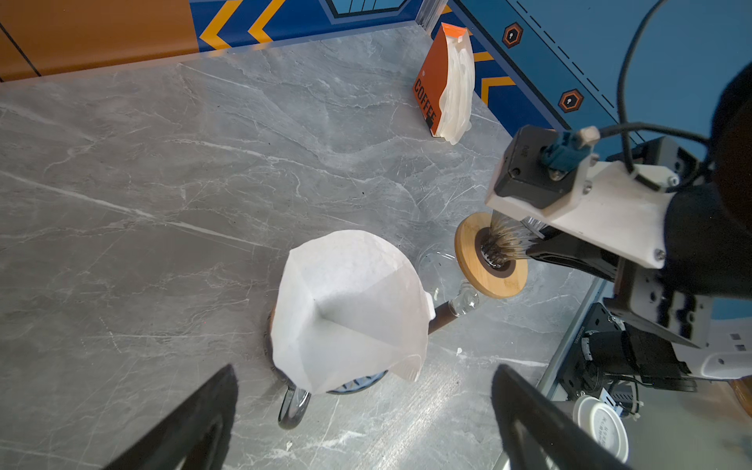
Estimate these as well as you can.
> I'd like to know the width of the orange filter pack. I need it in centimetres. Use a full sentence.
The real width of the orange filter pack is roughly 11.9 cm.
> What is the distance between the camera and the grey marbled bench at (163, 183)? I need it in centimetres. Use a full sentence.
The estimated depth of the grey marbled bench from the camera is 33.4 cm.
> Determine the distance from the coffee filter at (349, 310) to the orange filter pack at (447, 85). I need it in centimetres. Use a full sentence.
In the real scene, the coffee filter and the orange filter pack are separated by 42.9 cm, point to point.
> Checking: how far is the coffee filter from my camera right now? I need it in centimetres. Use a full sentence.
The range from the camera to the coffee filter is 23.4 cm.
